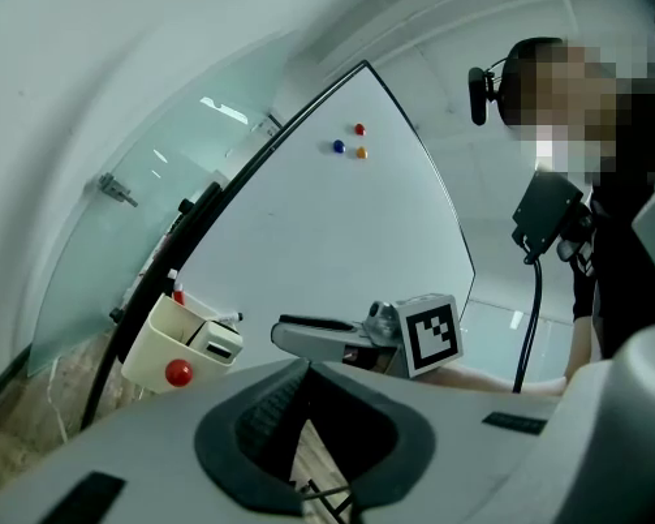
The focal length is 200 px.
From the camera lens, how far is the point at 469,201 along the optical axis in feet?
9.069

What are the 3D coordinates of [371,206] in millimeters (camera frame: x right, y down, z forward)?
(107, -132, 459)

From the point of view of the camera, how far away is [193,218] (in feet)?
0.801

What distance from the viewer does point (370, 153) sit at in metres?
0.444

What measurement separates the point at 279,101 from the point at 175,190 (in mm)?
1342

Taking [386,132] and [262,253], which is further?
[386,132]

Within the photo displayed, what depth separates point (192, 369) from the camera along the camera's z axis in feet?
0.599

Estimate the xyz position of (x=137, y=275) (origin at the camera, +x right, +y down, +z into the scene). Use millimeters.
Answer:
(-1409, 104, 1086)

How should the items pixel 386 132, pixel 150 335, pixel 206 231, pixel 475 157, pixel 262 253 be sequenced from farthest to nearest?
1. pixel 475 157
2. pixel 386 132
3. pixel 262 253
4. pixel 206 231
5. pixel 150 335

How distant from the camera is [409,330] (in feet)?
0.551

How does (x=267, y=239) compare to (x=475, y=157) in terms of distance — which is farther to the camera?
(x=475, y=157)

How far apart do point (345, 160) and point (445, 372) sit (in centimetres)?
41.3

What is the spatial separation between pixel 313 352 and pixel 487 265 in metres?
3.670

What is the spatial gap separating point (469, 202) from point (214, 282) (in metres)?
3.660

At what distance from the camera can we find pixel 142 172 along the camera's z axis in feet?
2.072

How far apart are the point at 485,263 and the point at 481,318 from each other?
2.881ft

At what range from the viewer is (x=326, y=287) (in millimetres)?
405

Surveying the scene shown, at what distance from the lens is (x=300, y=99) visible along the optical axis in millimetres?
1707

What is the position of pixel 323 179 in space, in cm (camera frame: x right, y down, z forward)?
(-0.6, -16.6, 37.6)

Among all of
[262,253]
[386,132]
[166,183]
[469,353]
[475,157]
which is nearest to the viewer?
[262,253]

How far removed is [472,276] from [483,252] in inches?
102.27

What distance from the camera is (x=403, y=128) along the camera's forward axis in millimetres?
520

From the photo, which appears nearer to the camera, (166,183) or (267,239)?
(267,239)
